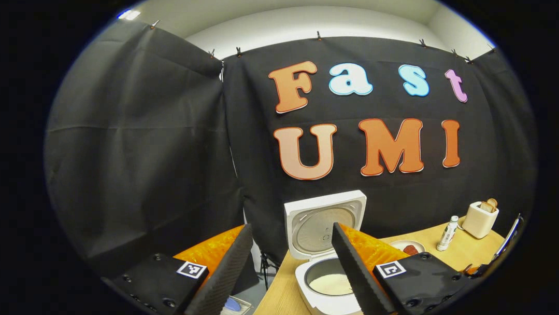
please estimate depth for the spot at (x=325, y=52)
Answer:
Along the camera's viewing axis, the spot at (x=325, y=52) is 72 cm out.
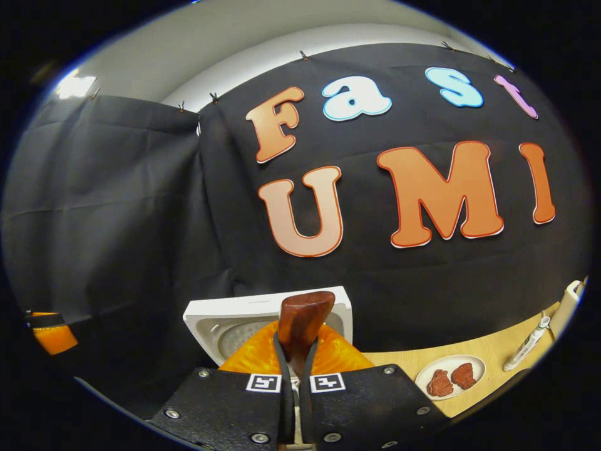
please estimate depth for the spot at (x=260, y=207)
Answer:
Along the camera's viewing axis, the spot at (x=260, y=207) is 77 cm out.
